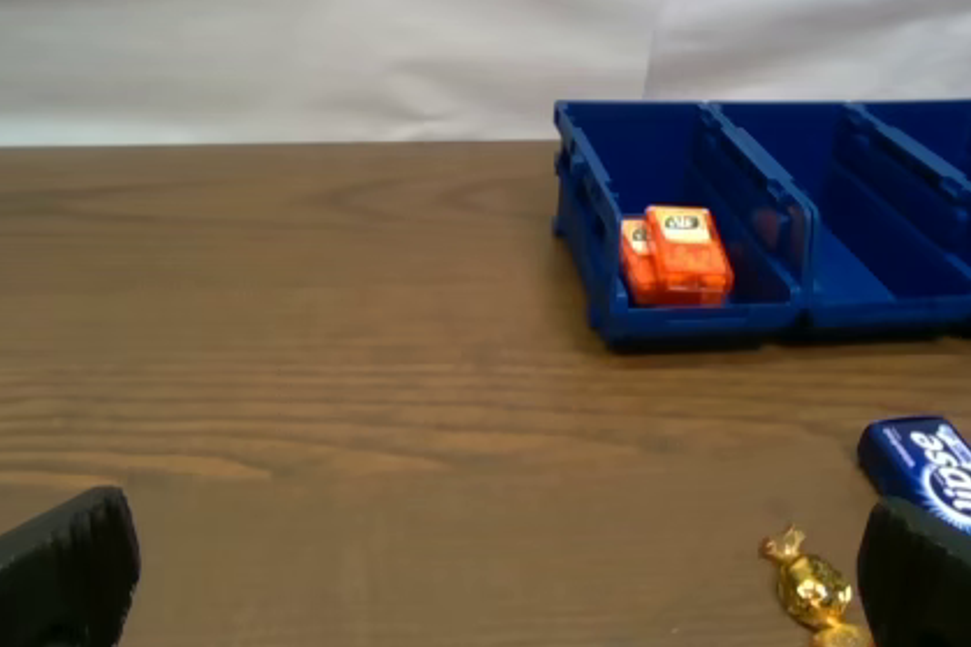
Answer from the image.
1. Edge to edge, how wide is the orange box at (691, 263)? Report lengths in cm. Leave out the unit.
3.7
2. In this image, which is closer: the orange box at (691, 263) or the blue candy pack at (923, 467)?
blue candy pack
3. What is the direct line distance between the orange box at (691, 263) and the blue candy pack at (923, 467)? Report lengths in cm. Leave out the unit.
13.7
